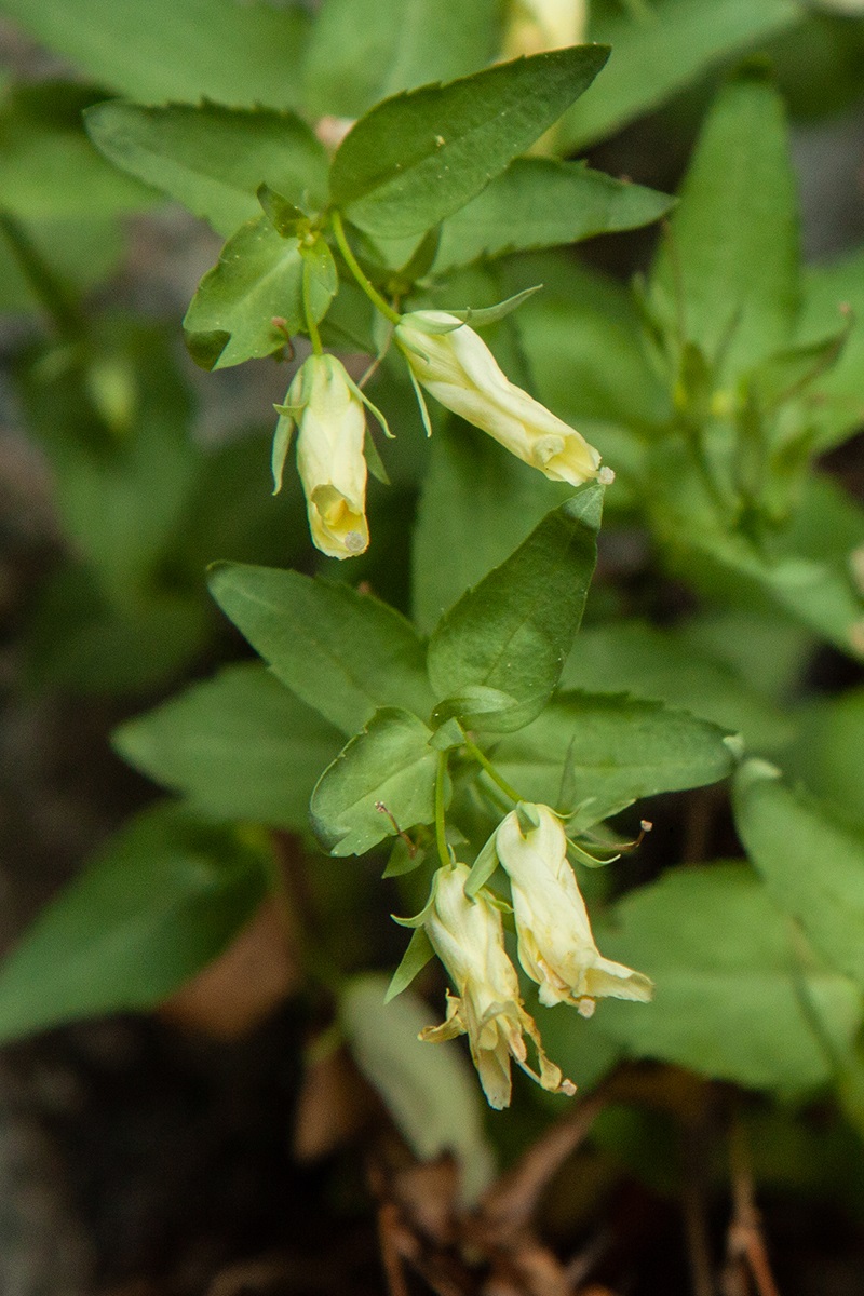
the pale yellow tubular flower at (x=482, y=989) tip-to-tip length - 0.018 metres.
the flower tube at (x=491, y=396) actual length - 0.019 metres.
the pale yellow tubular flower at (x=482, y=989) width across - 0.008 metres.
